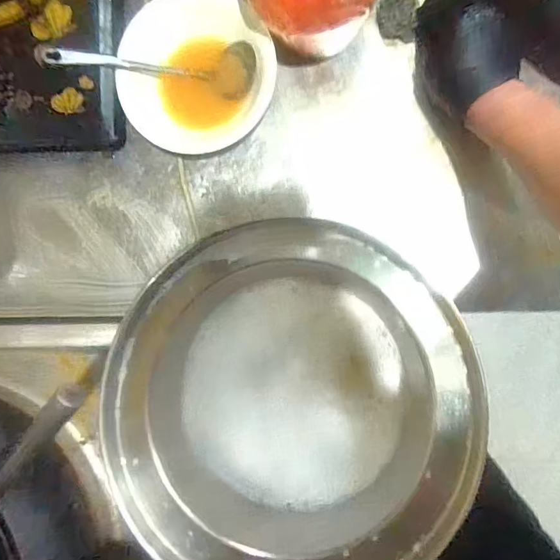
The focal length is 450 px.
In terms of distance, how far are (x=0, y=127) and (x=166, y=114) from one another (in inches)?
7.61

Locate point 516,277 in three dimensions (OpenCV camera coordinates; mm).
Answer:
(262, -3, 496)

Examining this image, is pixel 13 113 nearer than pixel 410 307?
No

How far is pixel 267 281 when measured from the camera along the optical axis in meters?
0.434

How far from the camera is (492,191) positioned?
0.489m

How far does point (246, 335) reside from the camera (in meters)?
0.446

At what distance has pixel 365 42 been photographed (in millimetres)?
501

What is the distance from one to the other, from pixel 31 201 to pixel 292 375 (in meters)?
0.386

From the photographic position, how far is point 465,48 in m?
0.436

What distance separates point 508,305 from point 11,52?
615 millimetres

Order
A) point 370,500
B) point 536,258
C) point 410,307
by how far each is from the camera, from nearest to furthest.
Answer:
point 410,307 → point 370,500 → point 536,258

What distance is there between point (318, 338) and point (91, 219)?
12.34 inches

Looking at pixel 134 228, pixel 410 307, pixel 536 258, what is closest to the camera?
pixel 410 307

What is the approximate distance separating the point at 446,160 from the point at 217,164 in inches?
10.17

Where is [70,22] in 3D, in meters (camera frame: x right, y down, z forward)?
(-0.220, -0.270, 0.477)

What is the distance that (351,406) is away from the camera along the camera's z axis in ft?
1.452

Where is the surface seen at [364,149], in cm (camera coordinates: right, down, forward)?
(9.8, -15.1, 52.2)

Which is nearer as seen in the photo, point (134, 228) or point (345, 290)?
point (345, 290)

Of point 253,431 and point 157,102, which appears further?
point 157,102

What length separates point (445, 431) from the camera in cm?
34.3

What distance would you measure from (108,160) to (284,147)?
212 millimetres

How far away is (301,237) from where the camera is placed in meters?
0.406

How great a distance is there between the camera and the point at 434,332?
14.39 inches
